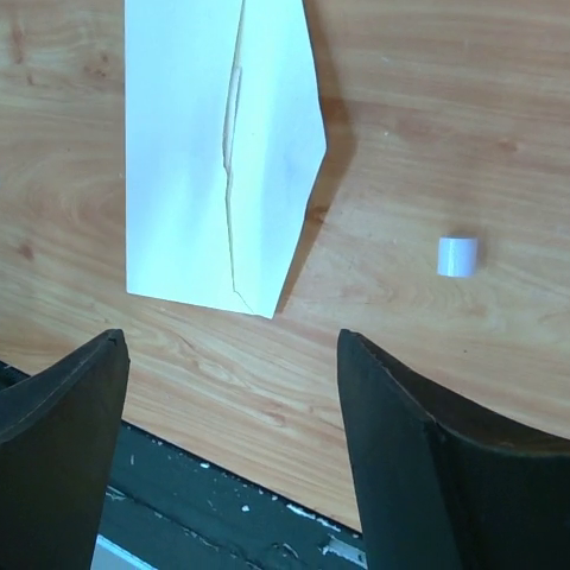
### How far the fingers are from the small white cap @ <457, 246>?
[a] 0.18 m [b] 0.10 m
a

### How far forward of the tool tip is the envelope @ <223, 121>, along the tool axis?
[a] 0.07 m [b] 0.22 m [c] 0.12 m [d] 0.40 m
b

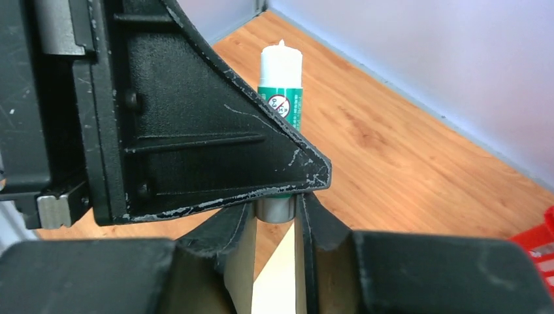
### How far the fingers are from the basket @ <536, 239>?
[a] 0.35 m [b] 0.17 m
a

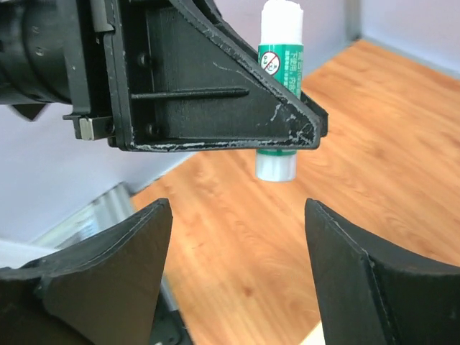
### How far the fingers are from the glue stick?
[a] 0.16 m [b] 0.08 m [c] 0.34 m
b

